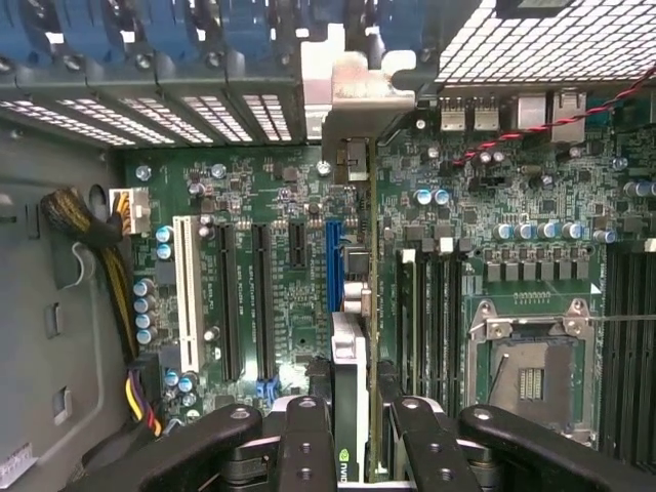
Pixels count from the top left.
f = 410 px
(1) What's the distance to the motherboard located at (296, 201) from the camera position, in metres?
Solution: 0.228 metres.
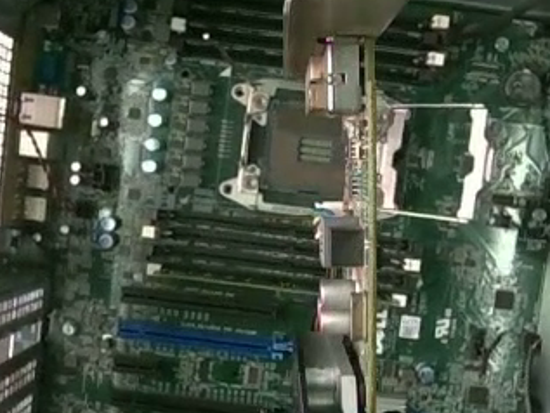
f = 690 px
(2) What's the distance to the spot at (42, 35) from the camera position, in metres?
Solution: 0.391 metres.
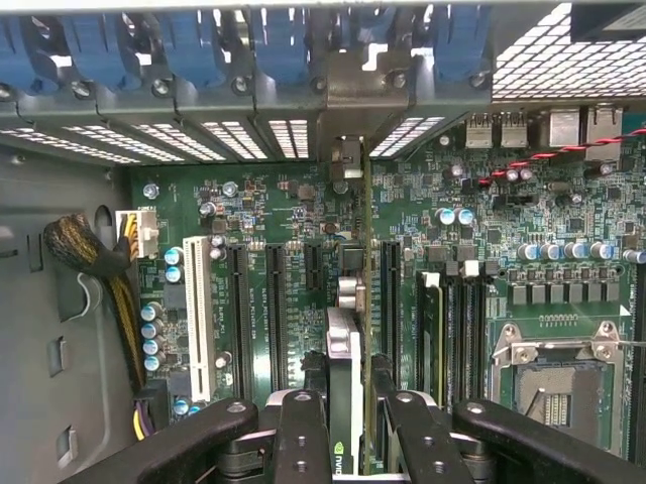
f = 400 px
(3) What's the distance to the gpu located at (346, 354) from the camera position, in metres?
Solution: 0.138 metres.
